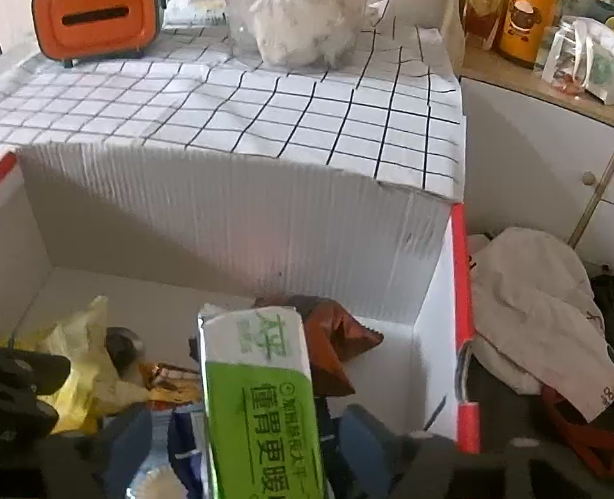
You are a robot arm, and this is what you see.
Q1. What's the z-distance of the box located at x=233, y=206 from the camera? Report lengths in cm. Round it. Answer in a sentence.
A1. Looking through the camera, the box located at x=233, y=206 is about 28 cm away.

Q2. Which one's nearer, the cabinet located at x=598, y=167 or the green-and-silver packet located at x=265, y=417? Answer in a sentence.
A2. Of the two, the cabinet located at x=598, y=167 and the green-and-silver packet located at x=265, y=417, the one nearest the camera is the green-and-silver packet.

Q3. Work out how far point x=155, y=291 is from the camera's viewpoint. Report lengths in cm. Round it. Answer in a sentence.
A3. Point x=155, y=291 has a depth from the camera of 32 cm.

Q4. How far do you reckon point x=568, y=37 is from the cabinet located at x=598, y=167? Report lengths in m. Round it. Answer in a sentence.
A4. The actual distance between point x=568, y=37 and the cabinet located at x=598, y=167 is close to 0.21 m.

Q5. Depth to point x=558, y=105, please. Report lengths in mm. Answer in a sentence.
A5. From the viewpoint of this photo, point x=558, y=105 is 632 mm away.

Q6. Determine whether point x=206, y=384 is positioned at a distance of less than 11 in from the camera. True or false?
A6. true

